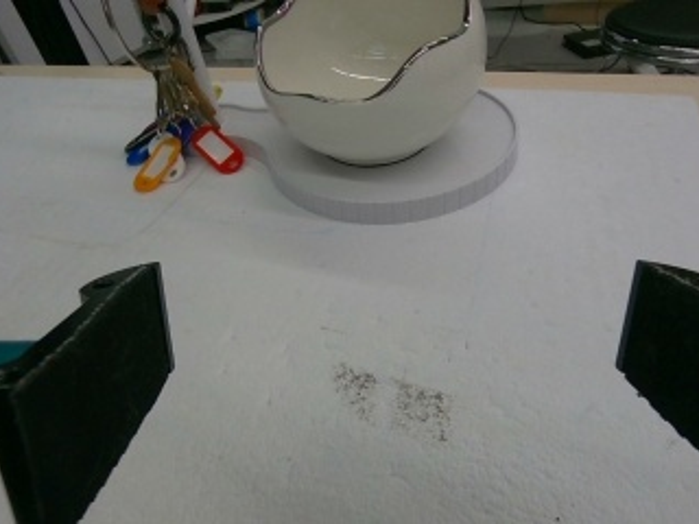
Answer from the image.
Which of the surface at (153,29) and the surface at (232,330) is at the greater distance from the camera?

The surface at (153,29).

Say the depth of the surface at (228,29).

2.751 metres.

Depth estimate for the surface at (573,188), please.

0.279 metres.

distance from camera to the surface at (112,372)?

0.074 metres.

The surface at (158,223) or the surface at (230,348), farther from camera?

The surface at (158,223).

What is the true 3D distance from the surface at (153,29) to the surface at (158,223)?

0.130 metres.

